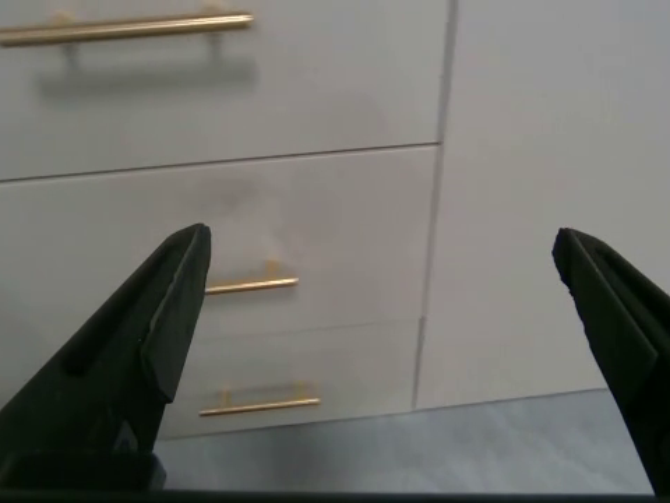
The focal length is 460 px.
depth of the drawer fronts seen at x=187, y=210: 423 millimetres
the spot at x=272, y=143 distance to camera: 384 millimetres
measured depth of the spot at x=387, y=280: 529 millimetres
